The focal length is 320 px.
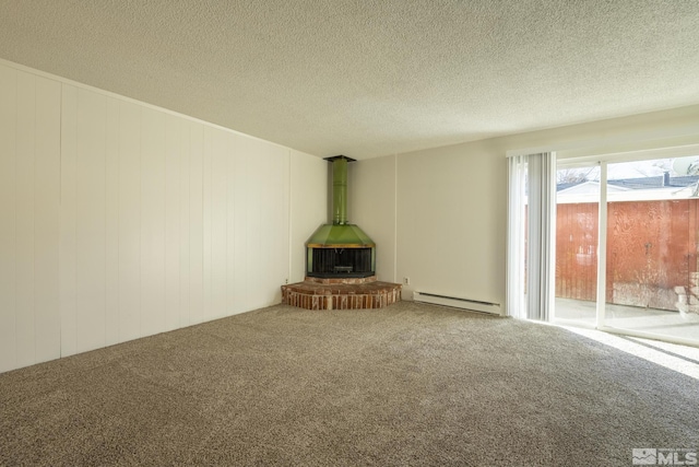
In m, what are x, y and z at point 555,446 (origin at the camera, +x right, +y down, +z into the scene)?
(1.03, 1.06, 1.59)

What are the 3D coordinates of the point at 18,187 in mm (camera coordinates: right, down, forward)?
(-2573, -356, 2473)

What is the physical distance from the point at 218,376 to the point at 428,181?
3748 millimetres

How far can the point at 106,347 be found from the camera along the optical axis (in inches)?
115

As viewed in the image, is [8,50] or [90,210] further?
[90,210]

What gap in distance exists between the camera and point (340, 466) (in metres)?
1.44

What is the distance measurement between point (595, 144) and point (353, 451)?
155 inches

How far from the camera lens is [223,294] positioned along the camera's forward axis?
4.02m

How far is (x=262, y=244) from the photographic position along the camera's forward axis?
14.9 ft

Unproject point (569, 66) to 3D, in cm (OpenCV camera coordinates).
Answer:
(166, -126, 241)

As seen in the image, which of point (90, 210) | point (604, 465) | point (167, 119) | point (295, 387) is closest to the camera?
point (604, 465)

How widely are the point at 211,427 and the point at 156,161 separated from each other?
2.73 metres

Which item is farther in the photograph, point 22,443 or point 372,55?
point 372,55

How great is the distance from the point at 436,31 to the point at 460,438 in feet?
7.70

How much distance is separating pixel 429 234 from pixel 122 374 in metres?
3.91

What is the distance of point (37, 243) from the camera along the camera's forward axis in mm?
2568

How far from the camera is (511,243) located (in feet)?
13.3

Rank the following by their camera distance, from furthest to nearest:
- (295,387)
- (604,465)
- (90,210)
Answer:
(90,210) → (295,387) → (604,465)

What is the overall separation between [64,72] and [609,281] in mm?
5729

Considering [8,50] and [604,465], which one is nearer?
[604,465]

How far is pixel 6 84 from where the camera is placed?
2406 millimetres

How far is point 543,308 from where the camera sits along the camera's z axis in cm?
388

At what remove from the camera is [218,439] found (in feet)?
5.30
